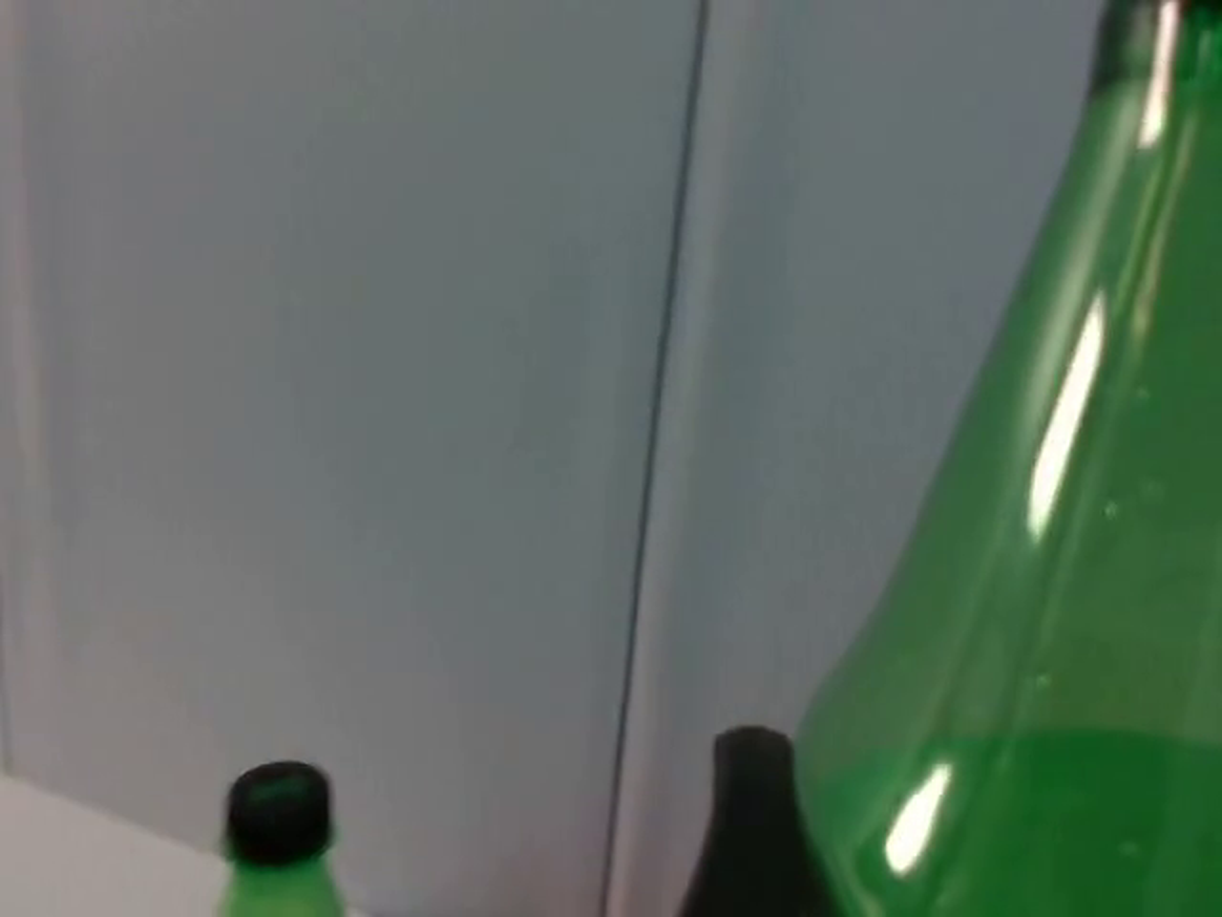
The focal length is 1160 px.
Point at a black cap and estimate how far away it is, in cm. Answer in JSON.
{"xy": [277, 822], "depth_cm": 32.0}
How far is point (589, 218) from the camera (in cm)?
45.8
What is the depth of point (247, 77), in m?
0.503
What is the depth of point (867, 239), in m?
0.412
